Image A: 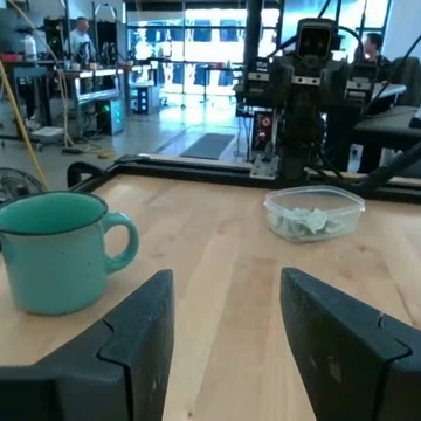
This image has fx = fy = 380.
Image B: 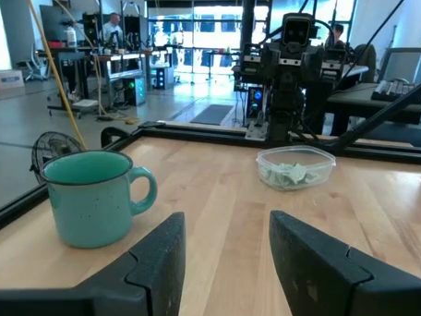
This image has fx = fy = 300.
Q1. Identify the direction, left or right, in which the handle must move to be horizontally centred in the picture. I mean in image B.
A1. right

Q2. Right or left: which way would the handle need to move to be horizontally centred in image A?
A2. right

